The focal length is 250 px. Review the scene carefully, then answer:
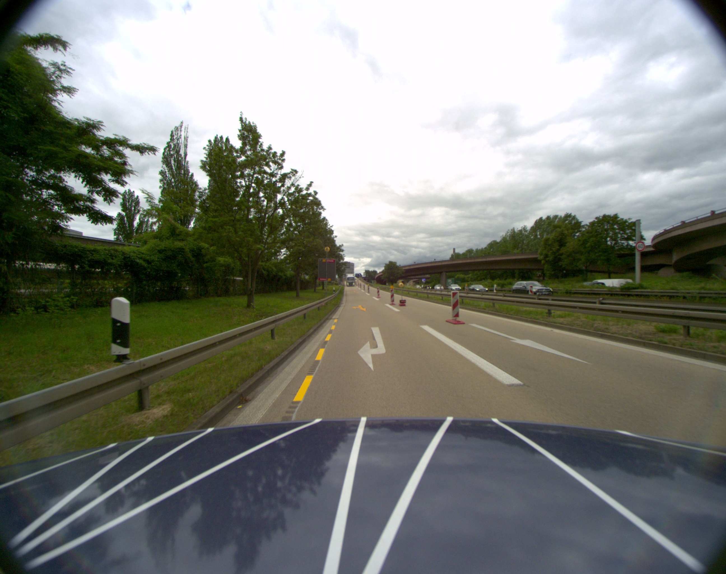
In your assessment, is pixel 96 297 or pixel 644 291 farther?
pixel 644 291

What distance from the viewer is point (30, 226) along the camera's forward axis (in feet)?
22.4

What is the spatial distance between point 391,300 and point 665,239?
151 feet

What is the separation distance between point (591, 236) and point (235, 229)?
5410 centimetres

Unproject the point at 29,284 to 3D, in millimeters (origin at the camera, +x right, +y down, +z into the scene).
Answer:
(-10984, -161, 8360)

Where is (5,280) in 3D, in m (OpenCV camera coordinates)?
(-10.75, -0.26, 7.63)

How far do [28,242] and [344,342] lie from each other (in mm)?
10155

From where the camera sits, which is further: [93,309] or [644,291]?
[644,291]

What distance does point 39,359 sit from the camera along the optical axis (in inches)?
182

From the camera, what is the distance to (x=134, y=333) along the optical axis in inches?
258

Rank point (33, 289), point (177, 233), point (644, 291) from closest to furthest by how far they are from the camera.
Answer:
1. point (33, 289)
2. point (177, 233)
3. point (644, 291)

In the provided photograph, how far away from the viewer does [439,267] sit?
79.3 metres

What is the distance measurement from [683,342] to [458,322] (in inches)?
227

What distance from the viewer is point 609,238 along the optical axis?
131ft

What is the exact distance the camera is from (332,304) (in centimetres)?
1777

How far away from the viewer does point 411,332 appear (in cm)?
900

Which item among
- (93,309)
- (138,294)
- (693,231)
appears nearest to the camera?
(93,309)

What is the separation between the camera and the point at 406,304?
21525 millimetres

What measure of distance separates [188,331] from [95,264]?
630 cm

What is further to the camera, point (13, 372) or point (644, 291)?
point (644, 291)

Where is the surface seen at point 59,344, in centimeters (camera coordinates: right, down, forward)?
(-645, 115, 539)

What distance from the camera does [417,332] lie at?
9.01 metres

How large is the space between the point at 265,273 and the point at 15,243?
69.9 feet
